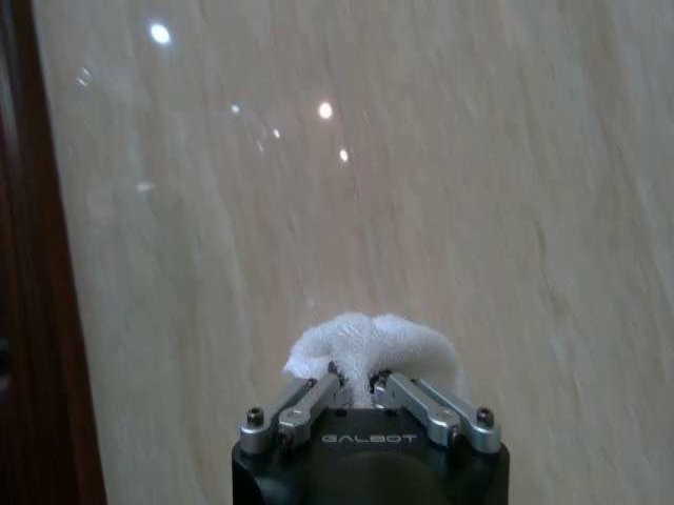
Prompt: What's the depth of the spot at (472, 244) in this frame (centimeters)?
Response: ~24.1 cm.

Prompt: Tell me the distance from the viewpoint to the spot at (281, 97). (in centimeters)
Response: ~26.7 cm.

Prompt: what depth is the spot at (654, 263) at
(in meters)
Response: ~0.223 m.

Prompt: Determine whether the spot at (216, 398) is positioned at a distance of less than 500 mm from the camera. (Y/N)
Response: Y.

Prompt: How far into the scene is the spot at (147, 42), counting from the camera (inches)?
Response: ~11.3 in.

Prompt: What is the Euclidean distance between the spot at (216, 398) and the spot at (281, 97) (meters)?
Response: ~0.183 m.

